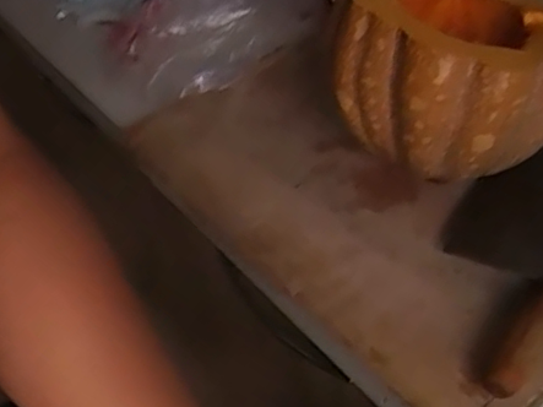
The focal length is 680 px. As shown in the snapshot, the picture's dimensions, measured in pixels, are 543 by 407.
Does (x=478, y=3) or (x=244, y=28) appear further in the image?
(x=244, y=28)

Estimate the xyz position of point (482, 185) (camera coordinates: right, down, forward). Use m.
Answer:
(0.186, -0.016, 0.597)

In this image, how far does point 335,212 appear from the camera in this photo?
0.615m

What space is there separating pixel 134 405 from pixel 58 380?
1.45 inches

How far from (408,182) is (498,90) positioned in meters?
0.144

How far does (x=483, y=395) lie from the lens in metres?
0.457

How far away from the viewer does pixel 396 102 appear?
1.737 ft

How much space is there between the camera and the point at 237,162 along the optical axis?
0.682m

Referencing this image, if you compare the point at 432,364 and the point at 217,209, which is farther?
the point at 217,209

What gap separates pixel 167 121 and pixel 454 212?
321 mm

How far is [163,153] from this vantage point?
0.701 metres

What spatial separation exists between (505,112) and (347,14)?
146mm

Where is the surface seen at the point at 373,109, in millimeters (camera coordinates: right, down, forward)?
(83, -76, 554)

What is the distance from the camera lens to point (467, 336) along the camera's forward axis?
0.496 metres

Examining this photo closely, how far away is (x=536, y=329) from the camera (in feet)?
1.524

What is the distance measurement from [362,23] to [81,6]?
1.923 feet

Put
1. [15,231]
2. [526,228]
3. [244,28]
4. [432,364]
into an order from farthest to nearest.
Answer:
[244,28] → [526,228] → [432,364] → [15,231]

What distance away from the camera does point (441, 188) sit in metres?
0.610

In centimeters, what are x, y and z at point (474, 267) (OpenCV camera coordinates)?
(16.1, 5.1, 53.5)

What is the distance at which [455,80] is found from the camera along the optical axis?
0.498 m

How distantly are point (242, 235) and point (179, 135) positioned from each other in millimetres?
160

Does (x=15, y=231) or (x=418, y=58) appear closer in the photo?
(x=15, y=231)

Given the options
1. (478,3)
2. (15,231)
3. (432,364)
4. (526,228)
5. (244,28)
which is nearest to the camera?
(15,231)
